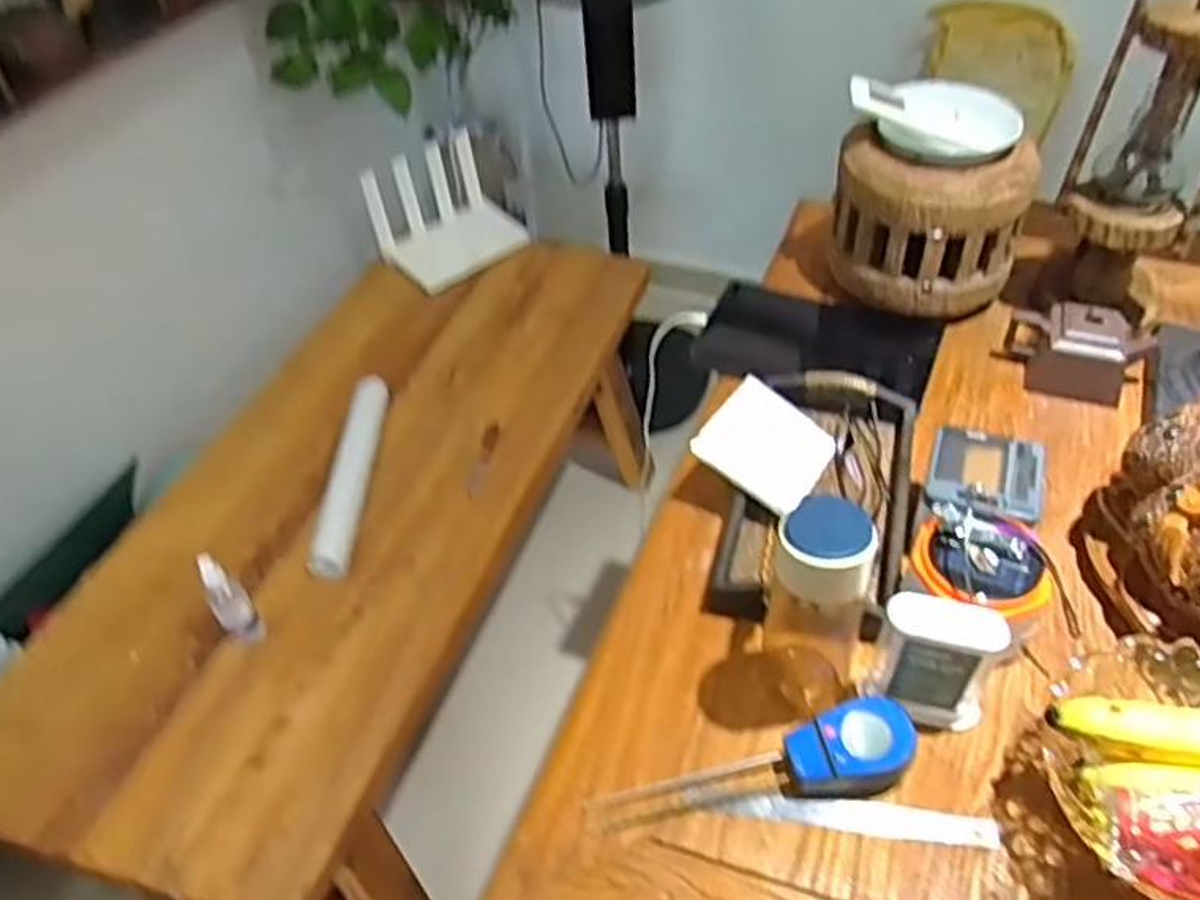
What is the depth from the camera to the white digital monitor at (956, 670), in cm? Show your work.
Edges: (948, 599), (948, 731)
Actual size across the line of sight ≈ 9.9 cm
Size in the image = 731 − 599 = 132 px
Focal length ≈ 910 px
Distance = focal length × actual size ÷ size in the image = 910 × 9.9 ÷ 132 = 68.2 cm
